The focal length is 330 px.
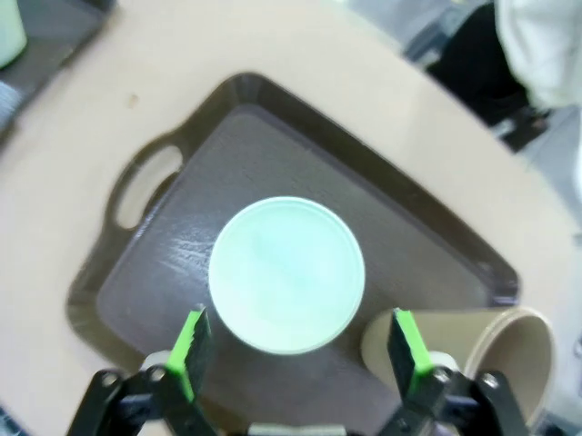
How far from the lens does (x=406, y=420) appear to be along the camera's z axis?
0.235 feet

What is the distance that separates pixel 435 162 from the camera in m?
0.334

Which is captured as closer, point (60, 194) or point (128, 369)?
point (128, 369)

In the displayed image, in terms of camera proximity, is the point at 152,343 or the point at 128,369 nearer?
the point at 128,369

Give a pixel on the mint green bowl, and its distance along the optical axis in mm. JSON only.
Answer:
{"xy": [286, 273], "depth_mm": 258}

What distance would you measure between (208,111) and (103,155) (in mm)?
110

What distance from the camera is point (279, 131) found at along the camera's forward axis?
11.92 inches

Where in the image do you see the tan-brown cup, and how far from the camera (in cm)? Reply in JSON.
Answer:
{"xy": [509, 355], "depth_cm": 18.0}

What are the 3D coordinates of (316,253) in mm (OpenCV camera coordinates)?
(16, 22, 257)

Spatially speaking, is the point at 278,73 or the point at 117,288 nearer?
the point at 117,288

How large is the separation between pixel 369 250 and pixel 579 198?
1.532 meters

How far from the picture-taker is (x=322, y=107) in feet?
1.038

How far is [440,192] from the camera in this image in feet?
1.083

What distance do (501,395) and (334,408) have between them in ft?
0.770

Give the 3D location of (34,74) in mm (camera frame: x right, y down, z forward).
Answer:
(-300, -173, 263)

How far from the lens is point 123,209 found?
0.826ft

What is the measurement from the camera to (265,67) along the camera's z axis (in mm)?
312

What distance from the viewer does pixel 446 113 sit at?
0.348 meters
